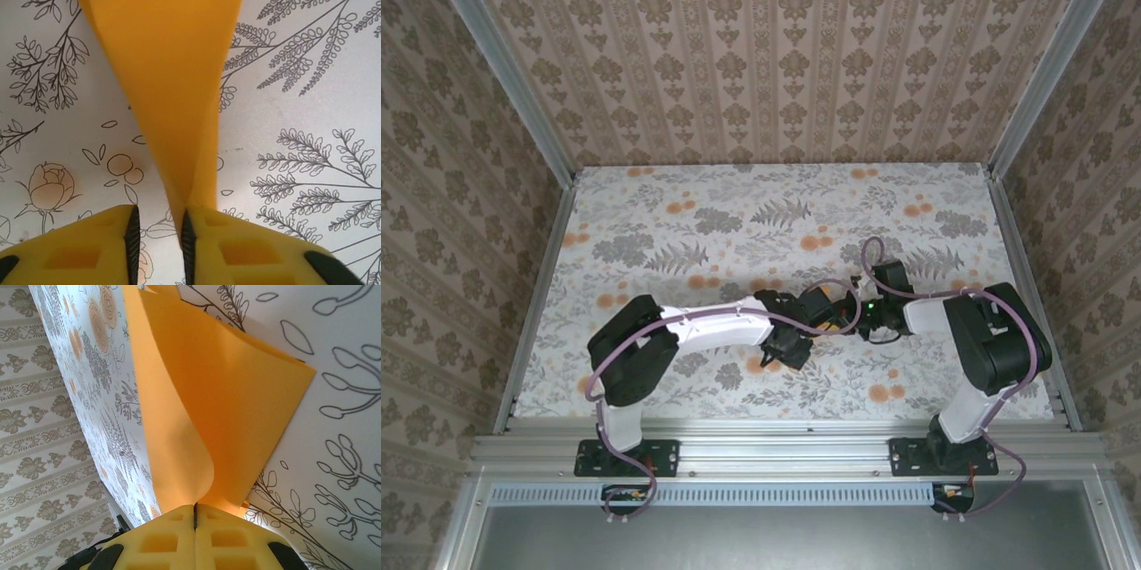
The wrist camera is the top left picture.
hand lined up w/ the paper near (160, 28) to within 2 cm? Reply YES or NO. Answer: NO
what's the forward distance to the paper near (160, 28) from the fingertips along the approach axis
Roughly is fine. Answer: Roughly 3 cm
